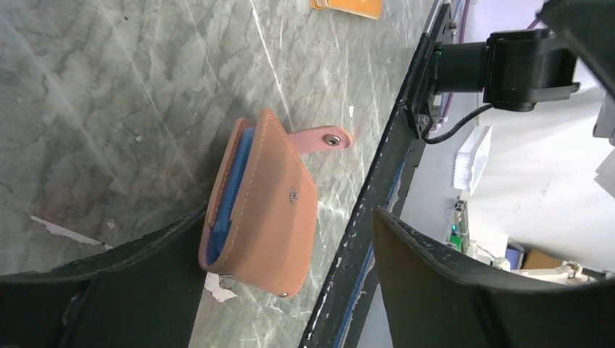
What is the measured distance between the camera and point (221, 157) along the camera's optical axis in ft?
0.54

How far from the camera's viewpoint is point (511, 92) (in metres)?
0.35

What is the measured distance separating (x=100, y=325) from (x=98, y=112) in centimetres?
8.2

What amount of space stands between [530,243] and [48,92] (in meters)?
2.57

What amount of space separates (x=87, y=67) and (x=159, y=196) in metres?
0.06

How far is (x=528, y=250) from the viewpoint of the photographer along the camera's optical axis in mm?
2125

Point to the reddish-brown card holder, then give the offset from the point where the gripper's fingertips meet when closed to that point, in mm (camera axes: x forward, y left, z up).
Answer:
(273, 217), offset (7, 11, -3)

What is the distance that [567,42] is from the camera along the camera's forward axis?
0.436ft

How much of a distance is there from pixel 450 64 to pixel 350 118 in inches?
8.15

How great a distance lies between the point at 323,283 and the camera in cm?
27.9

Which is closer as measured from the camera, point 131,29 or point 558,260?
point 131,29

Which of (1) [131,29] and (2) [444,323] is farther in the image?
(1) [131,29]

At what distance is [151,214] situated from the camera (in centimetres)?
13.8

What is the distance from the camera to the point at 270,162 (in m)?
0.15

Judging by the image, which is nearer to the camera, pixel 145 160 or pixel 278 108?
pixel 145 160

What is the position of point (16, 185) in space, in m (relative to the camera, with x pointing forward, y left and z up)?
(0.100, 0.093, -0.003)

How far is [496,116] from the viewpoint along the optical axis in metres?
1.10

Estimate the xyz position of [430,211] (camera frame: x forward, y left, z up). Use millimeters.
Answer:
(567, -224, -64)
